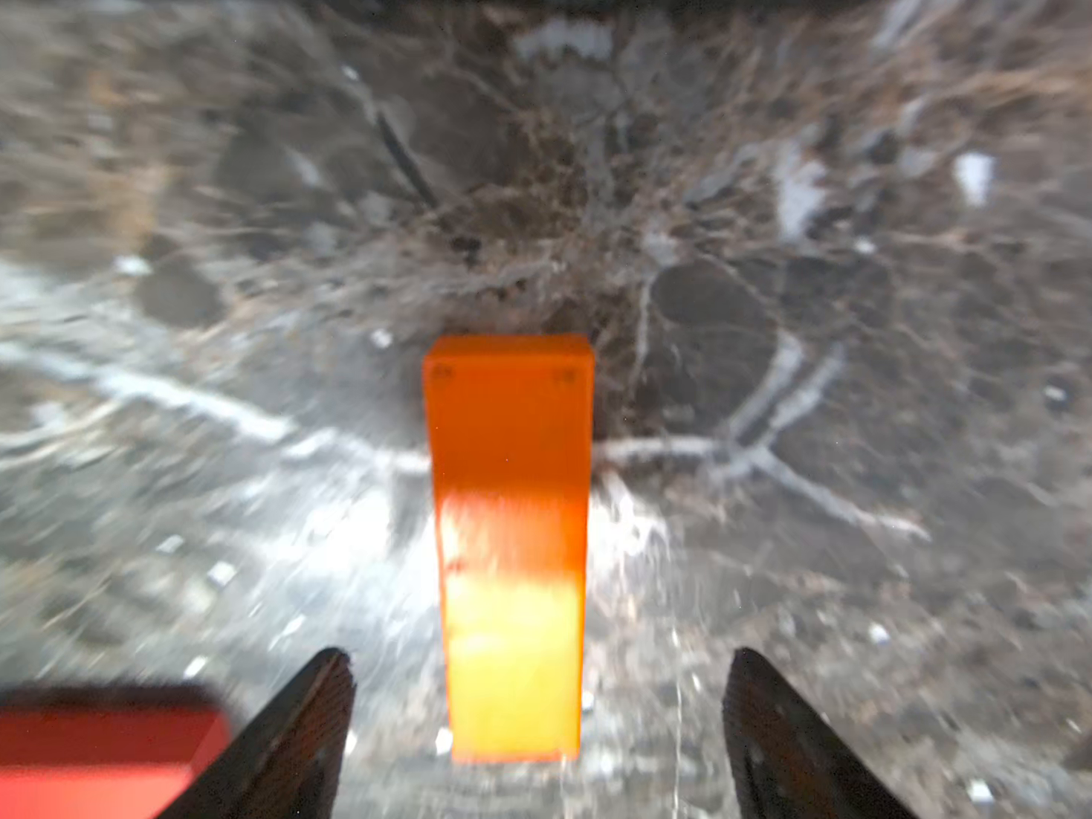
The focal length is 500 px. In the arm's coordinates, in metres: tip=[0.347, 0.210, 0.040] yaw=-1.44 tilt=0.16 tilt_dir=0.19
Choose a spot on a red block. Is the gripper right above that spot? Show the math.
Red block: at (42, 765)
Spot straight below the gripper: (536, 637)
Error right in the image ≈ -0.115 m
Error up in the image ≈ -0.038 m
Image right, in the arm's axes = (cos(yaw), sin(yaw)) = (cos(-1.44), sin(-1.44)) = (0.130, -0.991)
Image up, in the arm's axes = (-sin(yaw), cos(yaw)) = (0.991, 0.130)
Move = error right × image right + error up × image up = -0.115 × (0.130, -0.991) + (-0.038) × (0.991, 0.130) = (-0.053, 0.109) m
Target = tip + move = (0.347, 0.210) + (-0.053, 0.109) = (0.294, 0.319) m
Length of the move = √((-0.053)² + 0.109²) = 0.121 m
Lined up (within 0.02 m)? 0.121 ≥ 0.02, so no
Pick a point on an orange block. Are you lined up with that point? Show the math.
Orange block: at (507, 386)
Spot straight below the gripper: (536, 637)
Error right in the image ≈ -0.005 m
Error up in the image ≈ 0.051 m
Image right, in the arm's axes = (cos(yaw), sin(yaw)) = (cos(-1.44), sin(-1.44)) = (0.130, -0.991)
Image up, in the arm's axes = (-sin(yaw), cos(yaw)) = (0.991, 0.130)
Move = error right × image right + error up × image up = -0.005 × (0.130, -0.991) + 0.051 × (0.991, 0.130) = (0.050, 0.012) m
Target = tip + move = (0.347, 0.210) + (0.050, 0.012) = (0.397, 0.222) m
Length of the move = √(0.050² + 0.012²) = 0.051 m
Lined up (within 0.02 m)? 0.051 ≥ 0.02, so no
